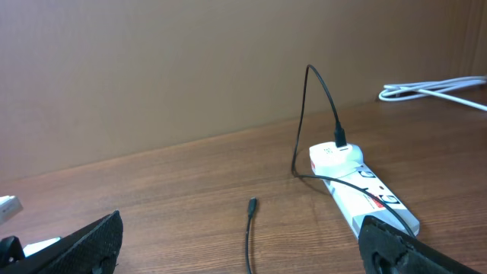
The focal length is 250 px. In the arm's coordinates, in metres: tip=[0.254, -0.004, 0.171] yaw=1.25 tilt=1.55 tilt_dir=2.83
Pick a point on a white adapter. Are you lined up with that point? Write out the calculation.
White adapter: at (337, 162)
Going straight down, the gripper lands: below the image
Error right in the image ≈ 0.102 m
Error up in the image ≈ 0.214 m
Image right, in the arm's axes = (cos(yaw), sin(yaw)) = (cos(1.25), sin(1.25)) = (0.315, 0.949)
Image up, in the arm's axes = (-sin(yaw), cos(yaw)) = (-0.949, 0.315)
Move = error right * image right + error up * image up = 0.102 * (0.315, 0.949) + 0.214 * (-0.949, 0.315) = (-0.171, 0.164) m
Target = tip + move = (0.254, -0.004) + (-0.171, 0.164) = (0.083, 0.160) m
Length of the move = sqrt((-0.171)^2 + 0.164^2) = 0.237 m
Lined up (within 0.02 m)? 0.237 >= 0.02, so no
